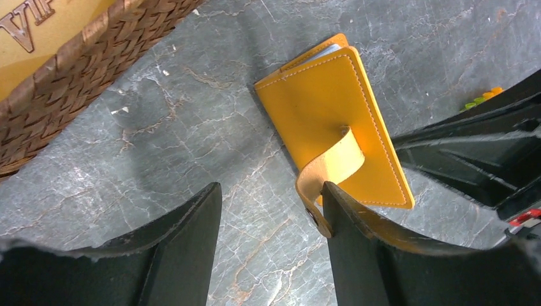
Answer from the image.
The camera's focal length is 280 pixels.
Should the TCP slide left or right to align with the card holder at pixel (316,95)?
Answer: right
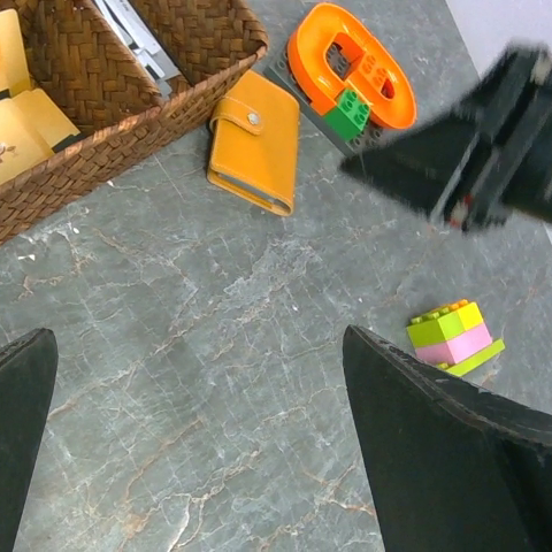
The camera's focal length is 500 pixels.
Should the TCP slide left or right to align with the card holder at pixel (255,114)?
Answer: right
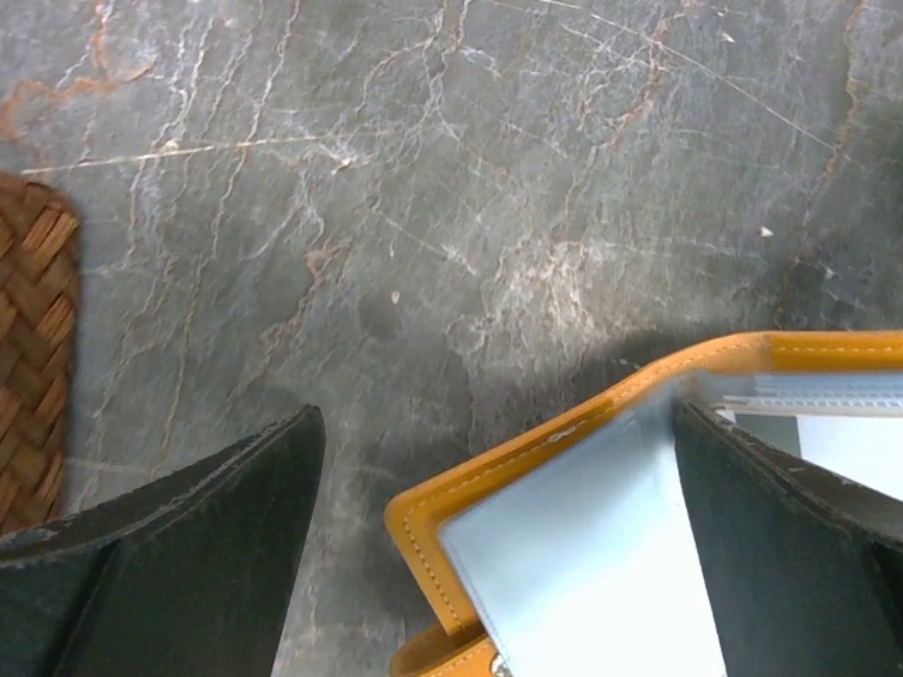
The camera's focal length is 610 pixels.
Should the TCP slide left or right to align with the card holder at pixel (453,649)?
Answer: left
